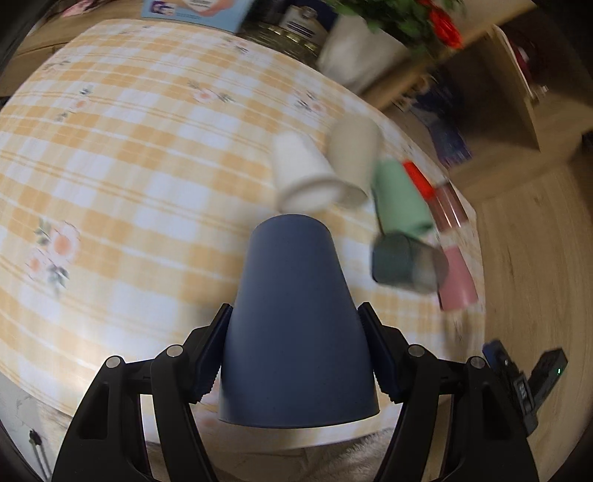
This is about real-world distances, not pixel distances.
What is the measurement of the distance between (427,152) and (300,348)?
73.0 centimetres

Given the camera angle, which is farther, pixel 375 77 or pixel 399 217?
pixel 375 77

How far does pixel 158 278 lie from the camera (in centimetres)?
15.6

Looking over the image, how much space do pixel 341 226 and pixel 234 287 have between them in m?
0.144

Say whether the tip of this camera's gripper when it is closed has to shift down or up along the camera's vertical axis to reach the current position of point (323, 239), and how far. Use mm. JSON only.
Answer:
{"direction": "up", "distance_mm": 38}

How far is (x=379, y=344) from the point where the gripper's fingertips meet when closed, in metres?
0.060

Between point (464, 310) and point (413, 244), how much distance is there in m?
0.345

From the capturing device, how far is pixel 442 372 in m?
0.063

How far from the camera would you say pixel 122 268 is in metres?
0.143

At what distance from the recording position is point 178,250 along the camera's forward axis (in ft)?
0.561

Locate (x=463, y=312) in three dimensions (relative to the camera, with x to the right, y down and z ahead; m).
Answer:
(0.378, 0.148, 0.395)

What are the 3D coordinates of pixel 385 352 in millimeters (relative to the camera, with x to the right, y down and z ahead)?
(35, 41, 76)

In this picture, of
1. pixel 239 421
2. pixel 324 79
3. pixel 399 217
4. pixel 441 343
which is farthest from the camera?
pixel 324 79

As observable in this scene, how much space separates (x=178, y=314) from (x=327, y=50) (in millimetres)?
535

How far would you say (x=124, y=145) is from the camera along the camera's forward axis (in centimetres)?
16.2

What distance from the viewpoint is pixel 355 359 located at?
77 mm

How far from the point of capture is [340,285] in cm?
10.4

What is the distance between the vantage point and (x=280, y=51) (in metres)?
0.374

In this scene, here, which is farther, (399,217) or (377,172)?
(377,172)

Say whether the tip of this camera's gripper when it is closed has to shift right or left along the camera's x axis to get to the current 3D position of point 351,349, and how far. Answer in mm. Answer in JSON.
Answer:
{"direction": "right", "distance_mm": 22}

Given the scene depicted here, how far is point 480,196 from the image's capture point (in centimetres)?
57.6

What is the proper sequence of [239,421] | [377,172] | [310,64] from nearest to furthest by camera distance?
[239,421], [377,172], [310,64]

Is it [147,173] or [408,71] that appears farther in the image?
[408,71]

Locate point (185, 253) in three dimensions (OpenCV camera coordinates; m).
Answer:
(-0.090, 0.006, 0.173)

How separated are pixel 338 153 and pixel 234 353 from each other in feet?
0.733

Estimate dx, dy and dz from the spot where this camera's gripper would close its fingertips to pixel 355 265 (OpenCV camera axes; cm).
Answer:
(7.0, -1.3, 12.9)

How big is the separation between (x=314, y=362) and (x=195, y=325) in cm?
12.7
